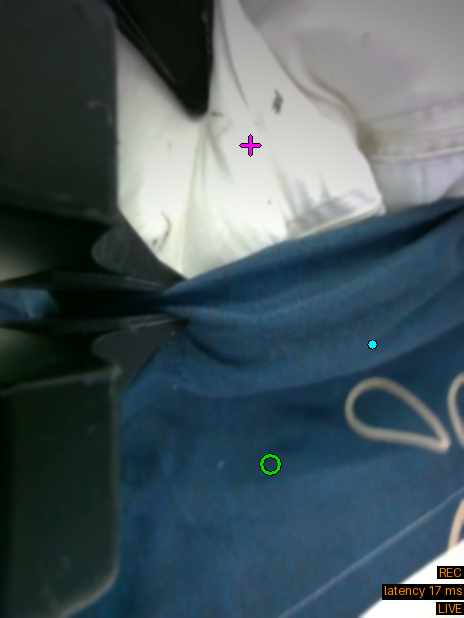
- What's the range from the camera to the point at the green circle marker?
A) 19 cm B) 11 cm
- A
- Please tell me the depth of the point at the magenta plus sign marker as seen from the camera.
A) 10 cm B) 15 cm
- B
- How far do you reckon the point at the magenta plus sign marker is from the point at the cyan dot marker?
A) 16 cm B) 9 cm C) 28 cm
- B
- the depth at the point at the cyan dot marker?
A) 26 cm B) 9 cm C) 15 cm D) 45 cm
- C
